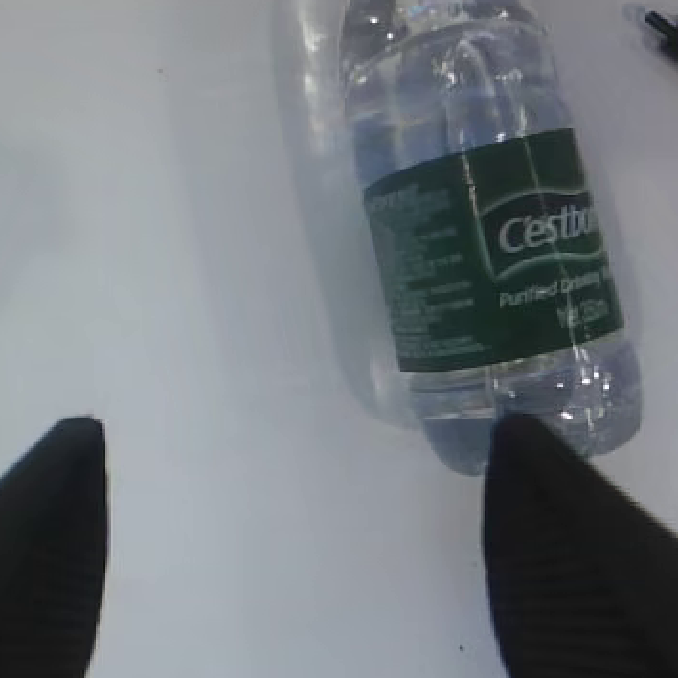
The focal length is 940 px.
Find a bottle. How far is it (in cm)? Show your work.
Pixel: (504, 315)
Endpoints: (357, 168), (566, 111)
Apparent size = √((566 - 357)² + (168 - 111)²) = 217 px
Actual size ≈ 5.6 cm
Distance = focal length × actual size / apparent size = 940 × 5.6 / 217 = 24.3 cm
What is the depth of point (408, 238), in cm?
24.2
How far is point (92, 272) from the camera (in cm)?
28.8
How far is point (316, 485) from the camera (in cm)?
28.7
